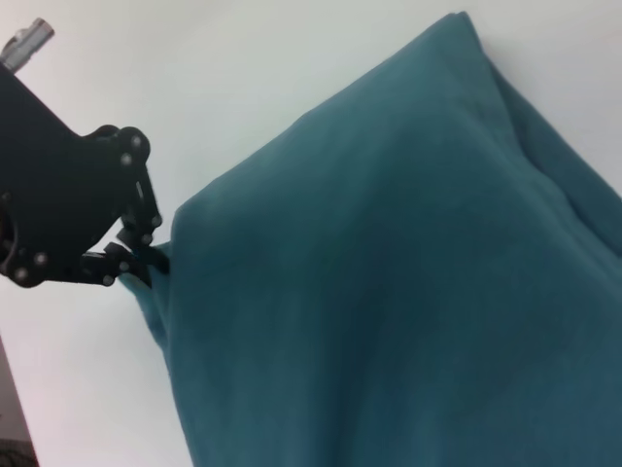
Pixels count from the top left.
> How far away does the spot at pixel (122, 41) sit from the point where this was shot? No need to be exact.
I'd estimate 0.46 m.
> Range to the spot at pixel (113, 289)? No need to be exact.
Looks like 0.38 m.
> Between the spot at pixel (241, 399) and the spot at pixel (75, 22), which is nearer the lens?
Should be the spot at pixel (241, 399).
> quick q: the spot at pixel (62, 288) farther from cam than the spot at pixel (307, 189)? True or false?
True.
